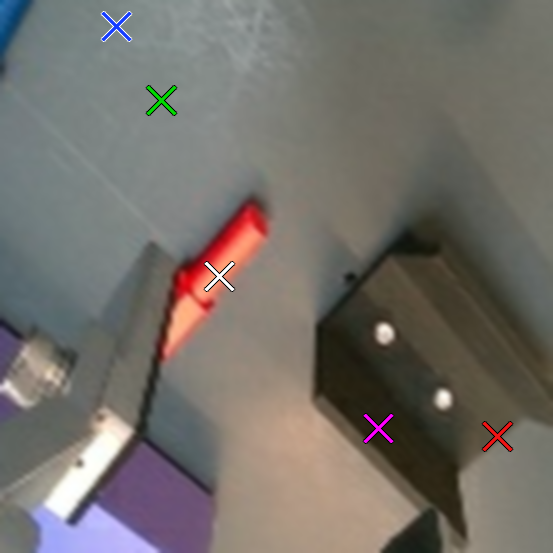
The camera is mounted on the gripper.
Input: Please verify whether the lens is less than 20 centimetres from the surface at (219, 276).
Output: no
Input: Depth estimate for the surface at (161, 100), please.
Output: 31.1 centimetres
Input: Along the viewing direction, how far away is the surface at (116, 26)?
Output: 29.8 centimetres
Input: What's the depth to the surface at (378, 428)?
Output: 34.2 centimetres
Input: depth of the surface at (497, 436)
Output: 37.4 centimetres
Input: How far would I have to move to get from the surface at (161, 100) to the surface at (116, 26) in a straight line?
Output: 3.1 centimetres
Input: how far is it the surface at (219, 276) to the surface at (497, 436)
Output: 18.3 centimetres
